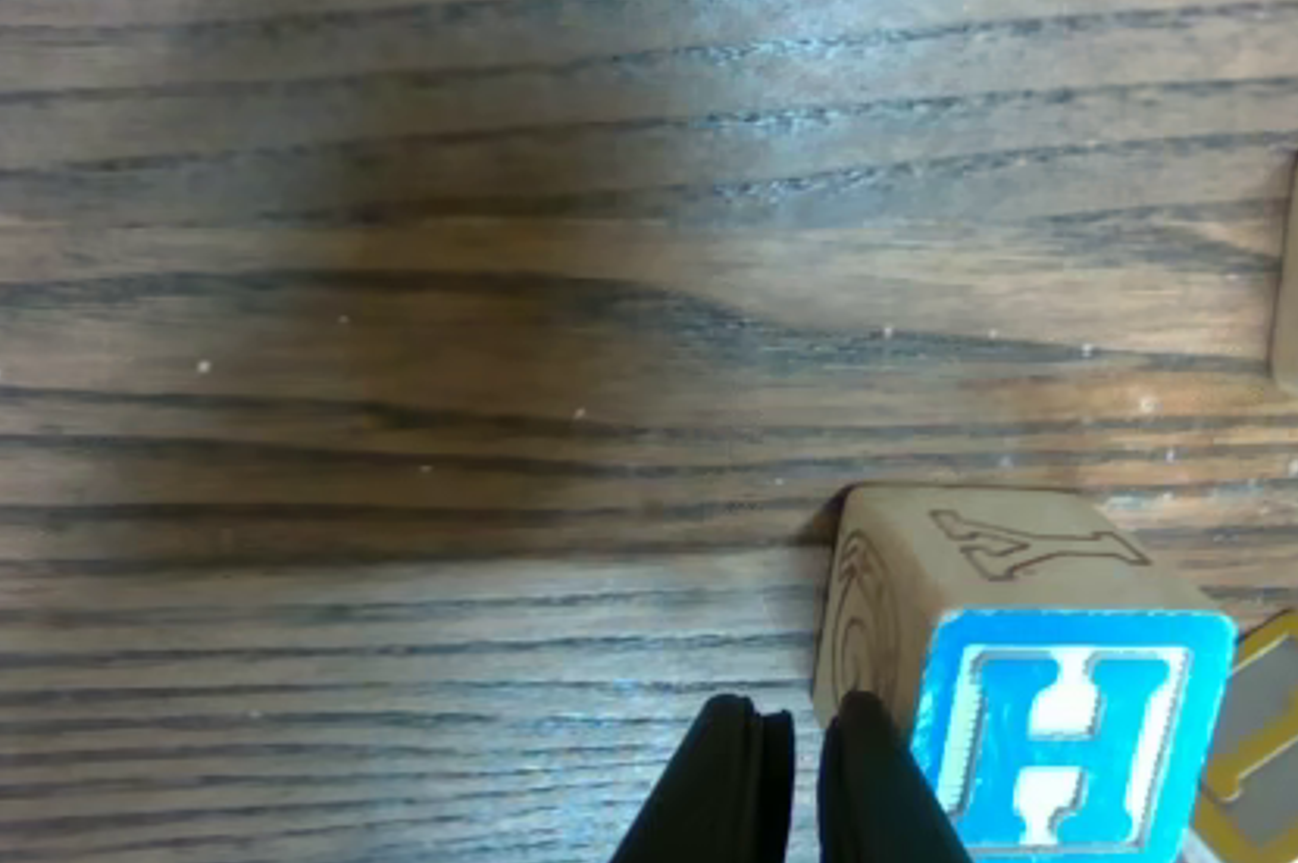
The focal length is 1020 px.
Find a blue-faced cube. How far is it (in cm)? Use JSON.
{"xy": [1036, 651], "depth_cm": 9.2}
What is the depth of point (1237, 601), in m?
0.130
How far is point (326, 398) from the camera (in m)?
0.104
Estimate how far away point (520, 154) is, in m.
0.102
